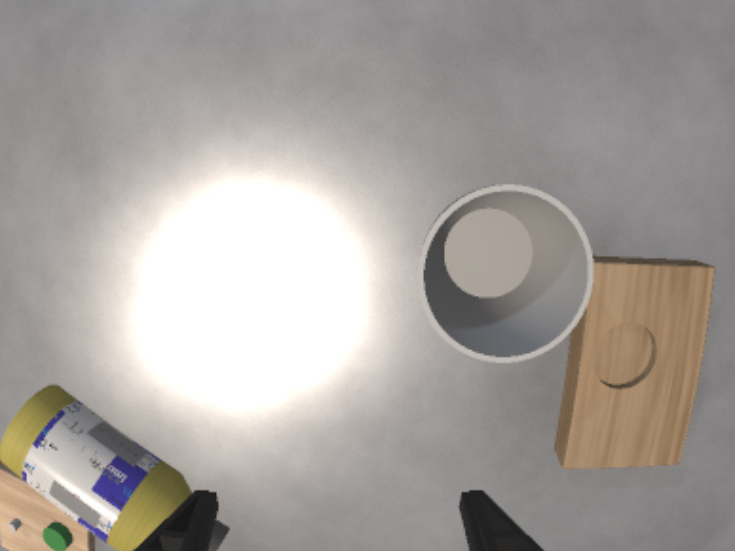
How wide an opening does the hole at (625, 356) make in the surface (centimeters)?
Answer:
3
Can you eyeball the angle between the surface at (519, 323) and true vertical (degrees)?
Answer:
9
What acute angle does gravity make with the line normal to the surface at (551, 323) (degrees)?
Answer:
86
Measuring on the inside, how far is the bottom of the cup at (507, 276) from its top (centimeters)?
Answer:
5
